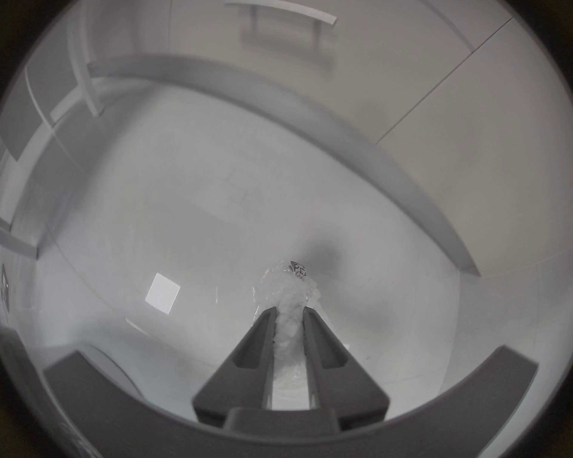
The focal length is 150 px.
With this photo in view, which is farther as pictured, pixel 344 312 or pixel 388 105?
pixel 344 312

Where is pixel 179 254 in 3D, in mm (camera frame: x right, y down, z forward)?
(-155, 37, 195)

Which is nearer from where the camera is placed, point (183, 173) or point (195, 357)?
point (195, 357)

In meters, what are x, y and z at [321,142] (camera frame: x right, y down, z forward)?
(0.088, -0.213, 0.350)

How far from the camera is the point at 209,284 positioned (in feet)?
0.65

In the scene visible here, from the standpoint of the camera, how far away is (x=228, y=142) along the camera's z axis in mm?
273

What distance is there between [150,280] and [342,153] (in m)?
0.46

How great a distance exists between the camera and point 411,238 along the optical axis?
1.245 ft

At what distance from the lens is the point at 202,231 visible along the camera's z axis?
216 mm

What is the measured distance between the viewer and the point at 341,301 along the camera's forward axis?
0.25 metres

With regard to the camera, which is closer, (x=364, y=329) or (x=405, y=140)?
(x=405, y=140)

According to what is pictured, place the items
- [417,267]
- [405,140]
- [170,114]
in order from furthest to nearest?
[417,267] → [170,114] → [405,140]

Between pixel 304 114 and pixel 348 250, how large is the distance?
0.30m

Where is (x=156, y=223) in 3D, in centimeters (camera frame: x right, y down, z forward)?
(-19.9, -0.8, 19.4)

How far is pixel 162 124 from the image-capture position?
9.20 inches

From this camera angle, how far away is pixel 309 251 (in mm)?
264

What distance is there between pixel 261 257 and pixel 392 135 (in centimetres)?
30.3

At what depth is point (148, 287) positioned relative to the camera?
6.45 inches

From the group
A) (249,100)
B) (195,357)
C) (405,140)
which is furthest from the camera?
(249,100)

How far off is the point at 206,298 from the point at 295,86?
14.22 inches

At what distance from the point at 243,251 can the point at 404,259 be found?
401mm

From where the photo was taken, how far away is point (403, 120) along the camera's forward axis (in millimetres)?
178
